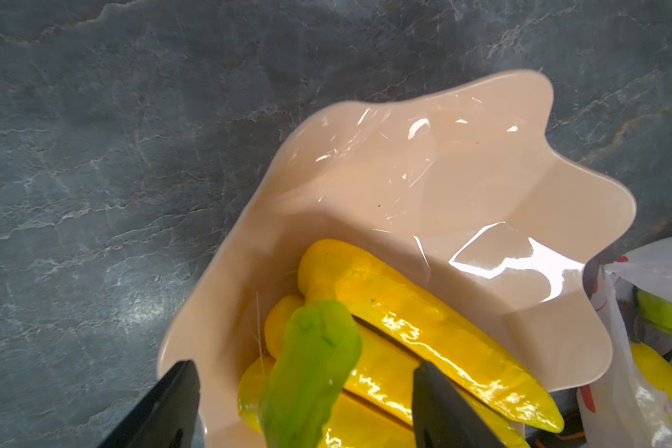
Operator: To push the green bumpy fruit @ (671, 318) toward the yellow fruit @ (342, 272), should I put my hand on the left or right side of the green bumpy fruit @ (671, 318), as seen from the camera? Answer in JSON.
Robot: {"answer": "right"}
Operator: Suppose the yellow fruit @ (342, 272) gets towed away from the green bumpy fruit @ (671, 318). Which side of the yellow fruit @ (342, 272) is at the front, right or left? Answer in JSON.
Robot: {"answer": "left"}
